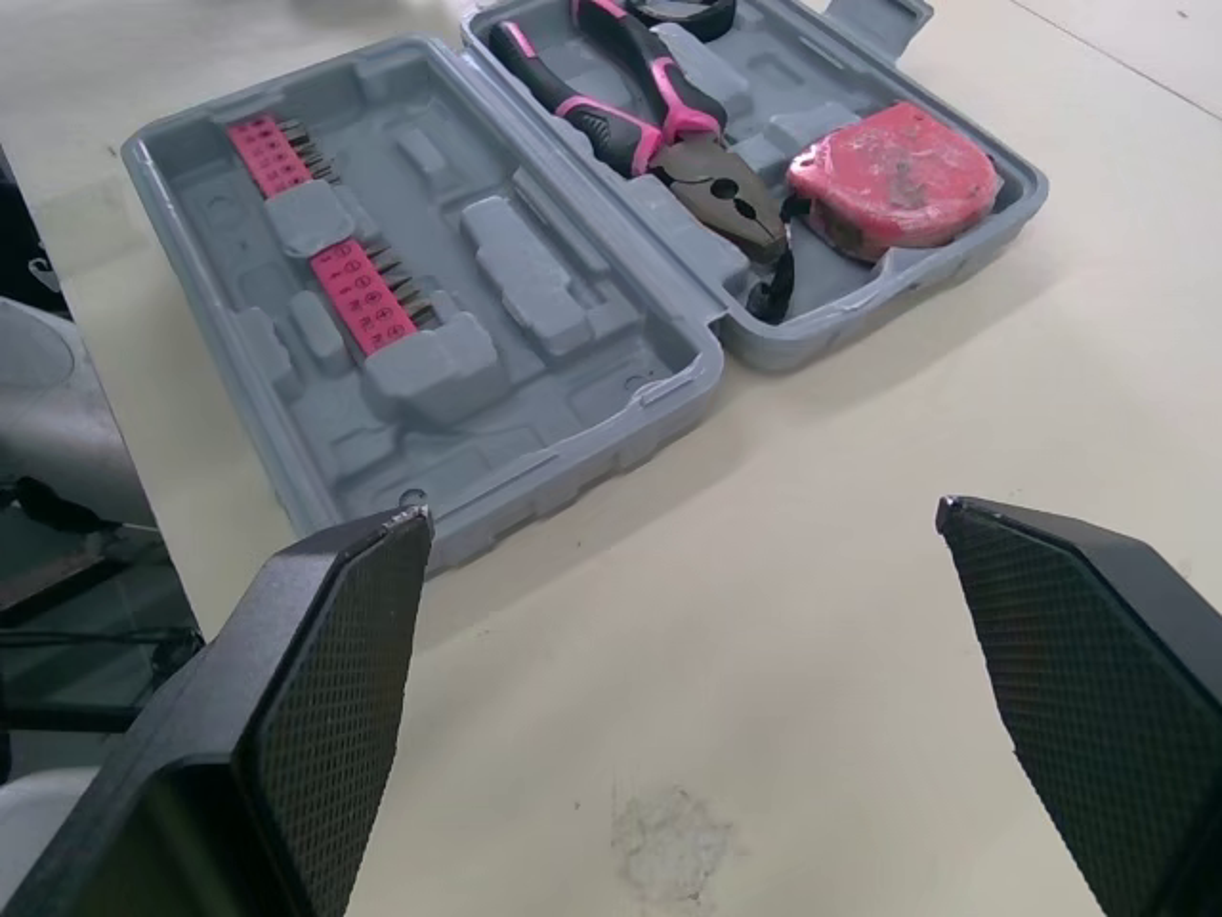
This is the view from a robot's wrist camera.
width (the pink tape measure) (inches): 2.3
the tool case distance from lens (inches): 8.5
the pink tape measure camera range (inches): 9.5
